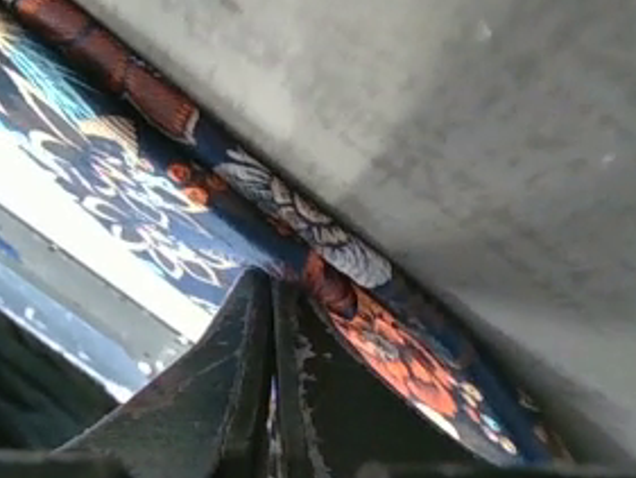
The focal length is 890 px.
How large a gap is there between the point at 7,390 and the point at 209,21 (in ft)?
3.484

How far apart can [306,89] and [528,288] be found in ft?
0.112

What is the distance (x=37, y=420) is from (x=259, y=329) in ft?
3.379

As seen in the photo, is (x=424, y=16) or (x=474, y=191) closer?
(x=424, y=16)

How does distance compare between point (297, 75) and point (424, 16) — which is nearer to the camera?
point (424, 16)

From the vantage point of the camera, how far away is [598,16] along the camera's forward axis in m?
0.057

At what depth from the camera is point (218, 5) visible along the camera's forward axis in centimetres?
8.5

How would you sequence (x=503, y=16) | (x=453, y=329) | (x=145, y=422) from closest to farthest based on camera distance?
(x=503, y=16)
(x=145, y=422)
(x=453, y=329)

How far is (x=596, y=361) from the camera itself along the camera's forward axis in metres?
0.108

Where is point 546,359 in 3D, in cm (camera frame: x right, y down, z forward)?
(3.0, 1.5, 11.7)

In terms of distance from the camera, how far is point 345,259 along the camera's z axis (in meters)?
0.120

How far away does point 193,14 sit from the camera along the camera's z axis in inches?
3.55

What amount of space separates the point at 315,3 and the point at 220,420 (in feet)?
0.131

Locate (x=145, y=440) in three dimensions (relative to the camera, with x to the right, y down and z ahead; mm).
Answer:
(-15, 18, 81)

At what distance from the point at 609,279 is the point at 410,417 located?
24mm

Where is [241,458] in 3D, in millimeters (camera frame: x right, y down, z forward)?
(-7, 19, 77)

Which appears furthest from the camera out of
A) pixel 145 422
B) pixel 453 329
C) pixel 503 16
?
pixel 453 329

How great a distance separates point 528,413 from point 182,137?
0.216 feet

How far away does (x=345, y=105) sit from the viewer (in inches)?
3.46

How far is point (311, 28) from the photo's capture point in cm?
7.9

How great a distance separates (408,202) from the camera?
99mm

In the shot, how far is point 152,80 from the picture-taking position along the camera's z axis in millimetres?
110

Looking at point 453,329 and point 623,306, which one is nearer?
point 623,306
